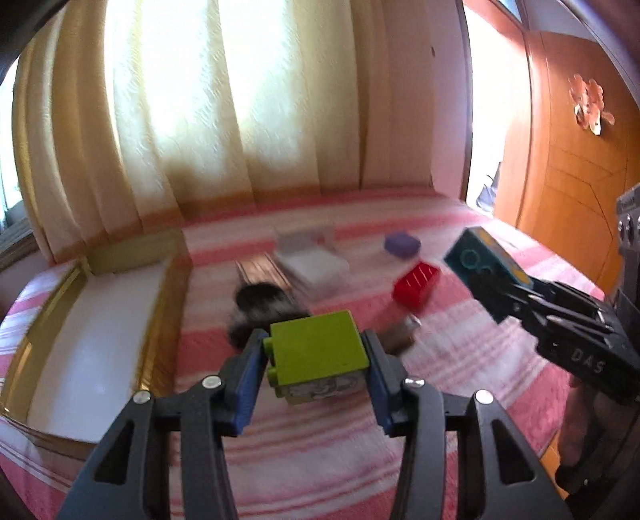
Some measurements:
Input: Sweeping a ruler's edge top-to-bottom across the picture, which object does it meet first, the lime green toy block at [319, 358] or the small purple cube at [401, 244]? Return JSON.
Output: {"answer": "the small purple cube"}
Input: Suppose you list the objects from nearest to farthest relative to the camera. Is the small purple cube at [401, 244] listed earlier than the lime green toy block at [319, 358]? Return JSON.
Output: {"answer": "no"}
